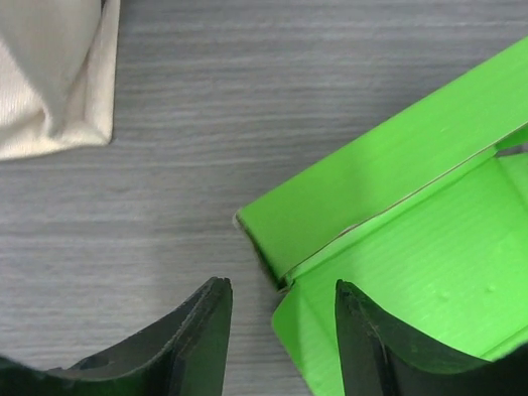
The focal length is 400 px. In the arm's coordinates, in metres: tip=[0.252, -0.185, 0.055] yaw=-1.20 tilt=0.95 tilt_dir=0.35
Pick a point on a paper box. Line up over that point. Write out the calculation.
Paper box: pixel (475, 242)
Spot straight below the gripper: (280, 288)
Gap right in the image ~ 0.095 m
Gap up in the image ~ 0.022 m
Image right, in the arm's axes = (cos(yaw), sin(yaw)) = (cos(-1.20), sin(-1.20)) = (0.362, -0.932)
Image up, in the arm's axes = (-sin(yaw), cos(yaw)) = (0.932, 0.362)
Move = gap right * image right + gap up * image up = 0.095 * (0.362, -0.932) + 0.022 * (0.932, 0.362) = (0.055, -0.081) m
Target = tip + move = (0.252, -0.185) + (0.055, -0.081) = (0.307, -0.266) m
Distance to move = sqrt(0.055**2 + (-0.081)**2) = 0.098 m
Lined up before the move (within 0.02 m)? 0.098 >= 0.02, so no
